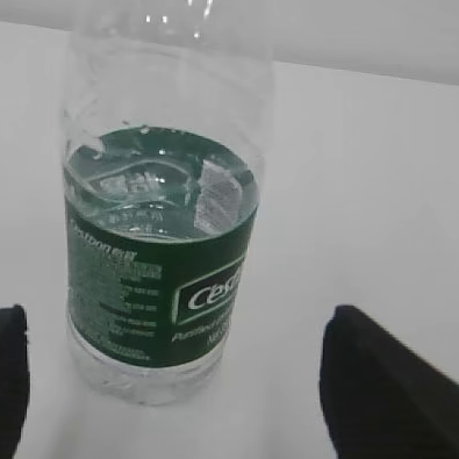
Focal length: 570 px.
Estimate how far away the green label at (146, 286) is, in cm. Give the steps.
Physical size ≈ 5.2 cm
Endpoints: (70, 281), (235, 292)
Apparent size = √((235 − 70)² + (292 − 281)²) = 165 px
Distance = focal length × physical size ÷ apparent size = 570 × 5.2 ÷ 165 = 18.0 cm
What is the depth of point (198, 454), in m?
0.193
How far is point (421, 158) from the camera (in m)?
0.350
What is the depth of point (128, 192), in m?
0.146
